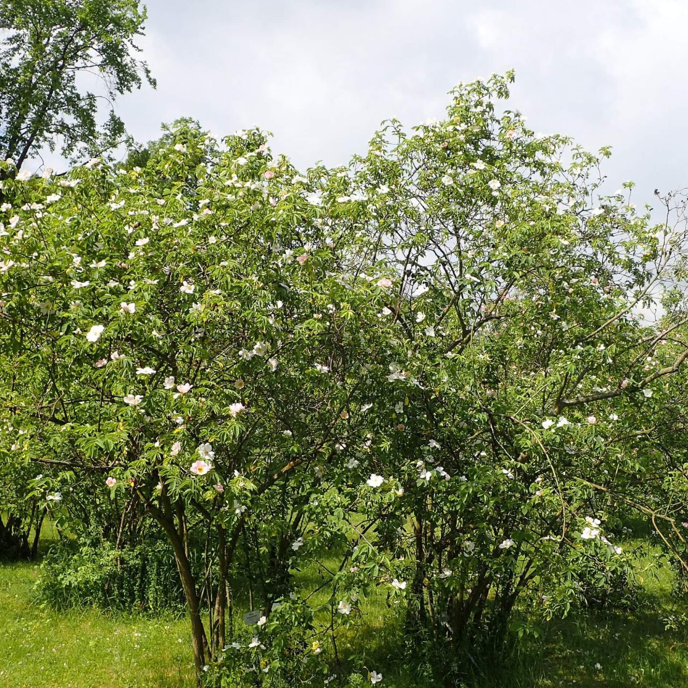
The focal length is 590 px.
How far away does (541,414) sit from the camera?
3.17 metres

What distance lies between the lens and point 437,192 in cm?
365

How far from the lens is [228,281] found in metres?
2.50

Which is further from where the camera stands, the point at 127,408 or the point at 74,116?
the point at 74,116

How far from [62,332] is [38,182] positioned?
4.07ft

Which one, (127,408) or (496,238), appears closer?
(127,408)

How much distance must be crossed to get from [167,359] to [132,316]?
448mm

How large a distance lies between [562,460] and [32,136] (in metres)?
14.0

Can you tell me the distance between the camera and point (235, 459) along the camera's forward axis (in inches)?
117

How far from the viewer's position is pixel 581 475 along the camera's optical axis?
11.1ft

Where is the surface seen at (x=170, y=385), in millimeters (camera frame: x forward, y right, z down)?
(2590, -766, 184)

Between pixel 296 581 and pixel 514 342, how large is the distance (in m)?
3.44

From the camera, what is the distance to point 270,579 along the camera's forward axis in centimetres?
341

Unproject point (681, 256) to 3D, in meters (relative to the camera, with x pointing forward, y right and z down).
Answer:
(3.39, 1.94, -0.50)

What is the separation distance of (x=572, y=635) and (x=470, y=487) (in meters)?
2.93

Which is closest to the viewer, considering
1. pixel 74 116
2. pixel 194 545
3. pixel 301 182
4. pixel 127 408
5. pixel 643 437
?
pixel 127 408

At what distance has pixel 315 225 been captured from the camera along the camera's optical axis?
3.12m

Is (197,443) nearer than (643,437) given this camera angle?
Yes

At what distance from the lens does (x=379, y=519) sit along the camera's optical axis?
2.94 m

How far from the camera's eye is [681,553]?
409cm

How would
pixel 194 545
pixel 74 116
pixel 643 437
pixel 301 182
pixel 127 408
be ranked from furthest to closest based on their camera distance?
pixel 74 116, pixel 194 545, pixel 643 437, pixel 301 182, pixel 127 408

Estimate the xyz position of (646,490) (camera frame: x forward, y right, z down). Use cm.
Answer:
(380, 195, 94)

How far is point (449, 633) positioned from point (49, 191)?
12.0 feet
